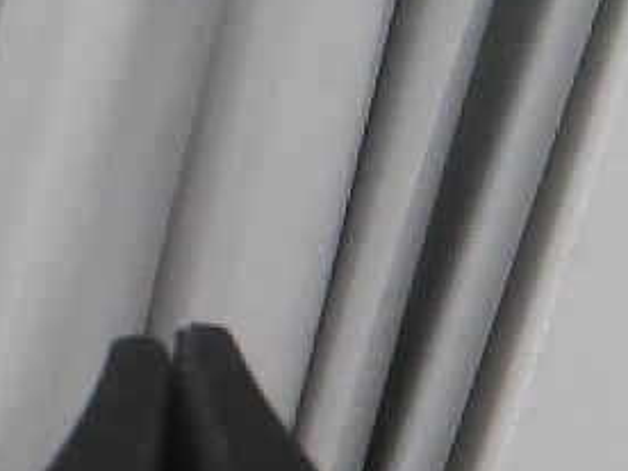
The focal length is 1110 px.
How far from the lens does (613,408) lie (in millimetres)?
796

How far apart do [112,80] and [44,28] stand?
74mm

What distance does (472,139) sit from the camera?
784 mm

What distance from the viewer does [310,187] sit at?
74.7 cm

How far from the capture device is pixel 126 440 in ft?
0.298

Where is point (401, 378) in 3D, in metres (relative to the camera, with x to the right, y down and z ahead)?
(0.060, 0.099, 0.810)

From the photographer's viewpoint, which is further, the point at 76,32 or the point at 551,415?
the point at 551,415

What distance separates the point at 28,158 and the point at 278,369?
22.3cm

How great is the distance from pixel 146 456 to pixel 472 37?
0.686 meters

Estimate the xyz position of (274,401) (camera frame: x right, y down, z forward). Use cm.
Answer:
(-2.8, 11.1, 77.1)

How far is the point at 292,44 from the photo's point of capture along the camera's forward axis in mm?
737

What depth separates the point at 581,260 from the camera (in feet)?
2.570

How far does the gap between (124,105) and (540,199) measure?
0.296 meters

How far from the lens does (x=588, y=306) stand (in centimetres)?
78.7

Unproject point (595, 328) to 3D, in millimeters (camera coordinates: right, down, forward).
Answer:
(186, 60, 789)

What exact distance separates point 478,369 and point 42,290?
309 millimetres

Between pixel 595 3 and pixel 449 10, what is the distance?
0.330ft

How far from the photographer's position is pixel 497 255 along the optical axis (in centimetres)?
78.6

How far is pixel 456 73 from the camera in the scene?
2.457 ft
